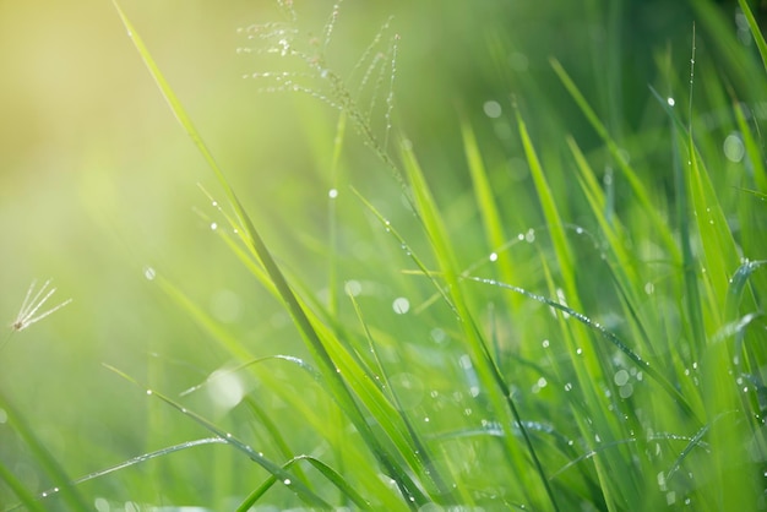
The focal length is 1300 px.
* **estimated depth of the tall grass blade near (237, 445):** 55 centimetres
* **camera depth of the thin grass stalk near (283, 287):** 53 centimetres
